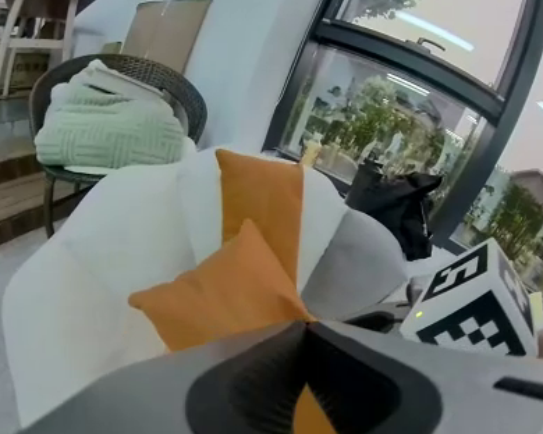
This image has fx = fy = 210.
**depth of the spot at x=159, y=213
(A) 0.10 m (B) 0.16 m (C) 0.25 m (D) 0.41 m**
(D) 0.41 m

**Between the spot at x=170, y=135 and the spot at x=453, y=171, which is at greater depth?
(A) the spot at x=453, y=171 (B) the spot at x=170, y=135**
(A) the spot at x=453, y=171

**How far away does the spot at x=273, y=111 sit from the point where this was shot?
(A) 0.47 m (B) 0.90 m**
(B) 0.90 m

